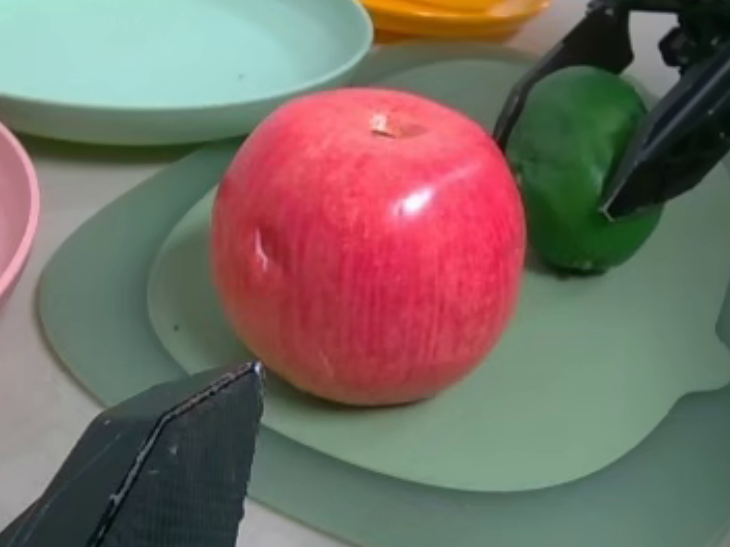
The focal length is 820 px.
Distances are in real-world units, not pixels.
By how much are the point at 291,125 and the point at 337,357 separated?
53 mm

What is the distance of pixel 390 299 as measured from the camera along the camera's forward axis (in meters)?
0.18

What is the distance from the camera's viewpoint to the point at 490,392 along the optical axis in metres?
0.22

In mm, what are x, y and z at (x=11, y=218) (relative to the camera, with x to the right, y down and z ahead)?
(-94, -14, 232)

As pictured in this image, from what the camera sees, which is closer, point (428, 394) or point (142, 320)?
point (428, 394)

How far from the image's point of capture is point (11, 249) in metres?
0.22

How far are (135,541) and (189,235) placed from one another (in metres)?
0.19

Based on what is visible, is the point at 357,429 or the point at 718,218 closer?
the point at 357,429

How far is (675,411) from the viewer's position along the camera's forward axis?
0.723 ft

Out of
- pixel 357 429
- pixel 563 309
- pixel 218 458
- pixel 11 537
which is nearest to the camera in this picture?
pixel 11 537

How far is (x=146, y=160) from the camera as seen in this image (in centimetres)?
29.1

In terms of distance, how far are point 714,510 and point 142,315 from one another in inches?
6.22

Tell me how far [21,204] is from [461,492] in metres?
0.14

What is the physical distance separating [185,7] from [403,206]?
26.6cm

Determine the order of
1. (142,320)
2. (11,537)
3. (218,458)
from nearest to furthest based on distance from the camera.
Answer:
(11,537) < (218,458) < (142,320)

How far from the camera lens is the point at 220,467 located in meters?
0.09

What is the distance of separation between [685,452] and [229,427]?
0.513 feet

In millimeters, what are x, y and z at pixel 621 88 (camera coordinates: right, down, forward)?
(83, -60, 260)

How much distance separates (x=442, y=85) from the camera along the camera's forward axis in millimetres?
380

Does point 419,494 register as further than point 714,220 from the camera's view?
No

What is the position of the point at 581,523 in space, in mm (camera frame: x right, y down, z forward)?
(51, 59, 186)

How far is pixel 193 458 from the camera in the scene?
82 millimetres

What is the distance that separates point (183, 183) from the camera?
27.9 centimetres
